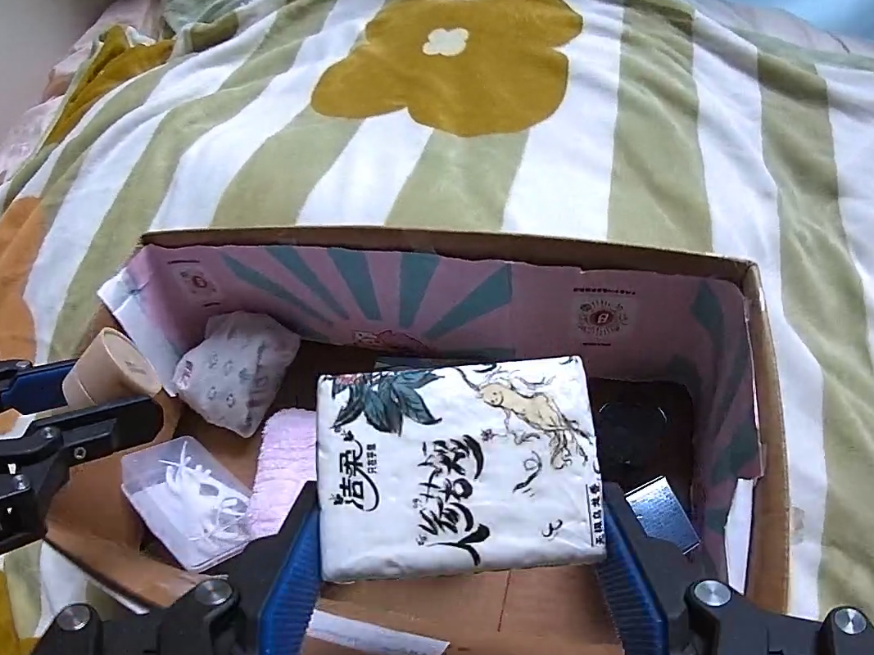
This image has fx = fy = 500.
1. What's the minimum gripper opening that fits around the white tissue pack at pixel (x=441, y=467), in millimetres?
59 millimetres or so.
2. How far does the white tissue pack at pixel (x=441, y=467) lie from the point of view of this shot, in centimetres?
10.3 centimetres from the camera.
